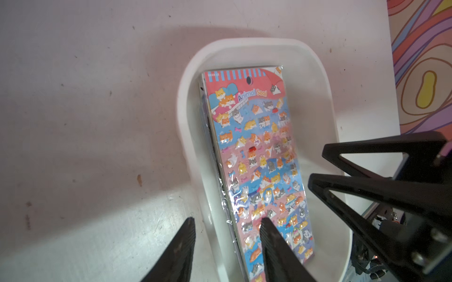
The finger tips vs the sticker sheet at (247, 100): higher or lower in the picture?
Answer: In the picture, the finger tips appear lower than the sticker sheet at (247, 100).
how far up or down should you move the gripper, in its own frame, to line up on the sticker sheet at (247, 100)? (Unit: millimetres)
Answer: That's 50 millimetres up, gripper frame.
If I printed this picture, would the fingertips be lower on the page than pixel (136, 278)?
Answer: No.
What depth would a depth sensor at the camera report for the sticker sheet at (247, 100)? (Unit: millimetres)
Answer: Its depth is about 153 millimetres.
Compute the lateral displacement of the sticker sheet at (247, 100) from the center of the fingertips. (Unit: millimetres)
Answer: 20 millimetres right, roughly.
